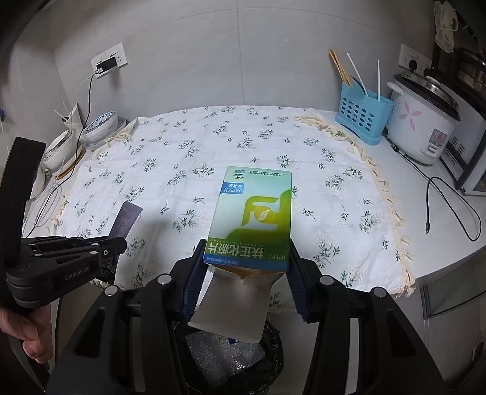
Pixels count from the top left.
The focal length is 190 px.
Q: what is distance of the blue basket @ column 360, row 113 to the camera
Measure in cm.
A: roughly 40.5 cm
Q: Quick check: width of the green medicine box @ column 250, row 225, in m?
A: roughly 0.047 m
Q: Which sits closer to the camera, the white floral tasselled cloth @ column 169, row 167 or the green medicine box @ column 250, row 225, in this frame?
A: the green medicine box
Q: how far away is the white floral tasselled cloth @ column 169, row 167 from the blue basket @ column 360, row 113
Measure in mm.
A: roughly 510 mm
